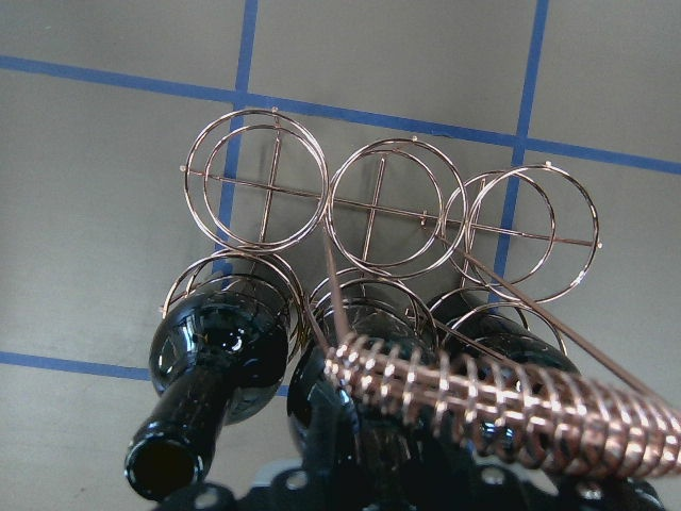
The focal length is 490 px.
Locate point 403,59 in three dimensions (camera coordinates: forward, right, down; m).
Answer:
(0.404, 0.047, -0.159)

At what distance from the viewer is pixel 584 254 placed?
432 mm

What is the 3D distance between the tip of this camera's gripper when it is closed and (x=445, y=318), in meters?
0.22

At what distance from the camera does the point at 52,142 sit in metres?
0.39

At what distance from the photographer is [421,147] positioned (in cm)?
40.7

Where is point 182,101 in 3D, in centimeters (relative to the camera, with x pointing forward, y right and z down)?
(39.6, -13.3, -12.1)

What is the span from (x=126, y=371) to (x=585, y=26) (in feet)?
1.59

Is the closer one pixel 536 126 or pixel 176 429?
pixel 176 429

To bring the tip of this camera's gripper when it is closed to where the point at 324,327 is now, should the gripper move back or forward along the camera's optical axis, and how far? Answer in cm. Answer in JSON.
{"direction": "forward", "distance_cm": 10.2}

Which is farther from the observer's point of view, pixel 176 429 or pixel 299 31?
pixel 299 31

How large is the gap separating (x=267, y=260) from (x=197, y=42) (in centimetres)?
18.8

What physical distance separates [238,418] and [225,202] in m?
0.20

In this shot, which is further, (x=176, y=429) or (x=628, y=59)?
(x=628, y=59)

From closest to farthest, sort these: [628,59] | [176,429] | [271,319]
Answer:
[176,429], [271,319], [628,59]

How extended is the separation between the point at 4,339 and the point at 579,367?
1.629 ft

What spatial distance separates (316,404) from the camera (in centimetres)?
17.9

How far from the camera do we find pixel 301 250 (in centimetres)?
41.4

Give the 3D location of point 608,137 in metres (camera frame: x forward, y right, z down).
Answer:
(0.422, 0.225, -0.098)

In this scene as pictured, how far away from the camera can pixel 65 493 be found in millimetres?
423

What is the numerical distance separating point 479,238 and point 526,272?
0.169 feet

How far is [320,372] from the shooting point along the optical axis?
19.4 cm

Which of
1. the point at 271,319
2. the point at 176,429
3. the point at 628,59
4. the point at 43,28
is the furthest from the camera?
the point at 628,59

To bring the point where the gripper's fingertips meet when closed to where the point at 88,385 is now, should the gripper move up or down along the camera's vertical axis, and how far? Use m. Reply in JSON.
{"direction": "down", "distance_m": 0.053}

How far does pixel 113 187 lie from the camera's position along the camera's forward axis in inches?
15.73

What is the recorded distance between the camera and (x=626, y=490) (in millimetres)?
106

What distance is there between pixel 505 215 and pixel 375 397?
331 millimetres

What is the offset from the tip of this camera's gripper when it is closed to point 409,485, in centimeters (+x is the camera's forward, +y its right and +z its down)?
(-4.3, 0.4, -0.4)
